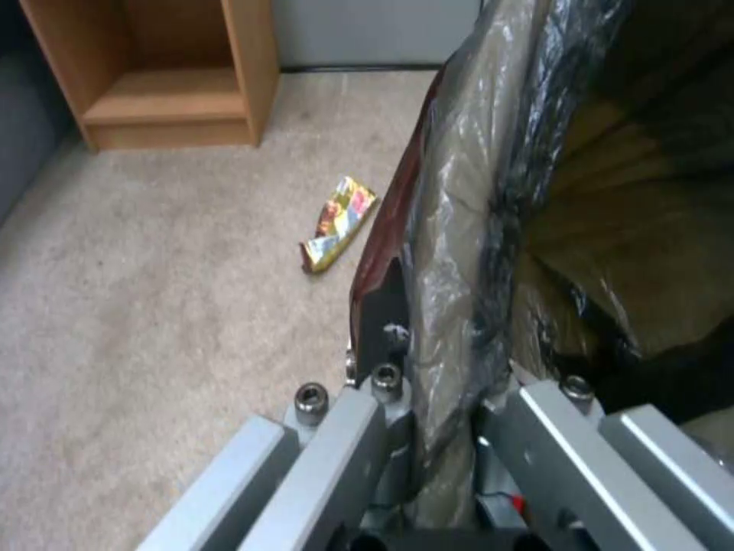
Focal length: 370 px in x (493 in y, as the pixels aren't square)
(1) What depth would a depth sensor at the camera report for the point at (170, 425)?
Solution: 49.1cm
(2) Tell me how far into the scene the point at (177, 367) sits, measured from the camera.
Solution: 54.0cm
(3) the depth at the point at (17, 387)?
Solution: 52.9cm
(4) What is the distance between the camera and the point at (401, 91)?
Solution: 100.6cm
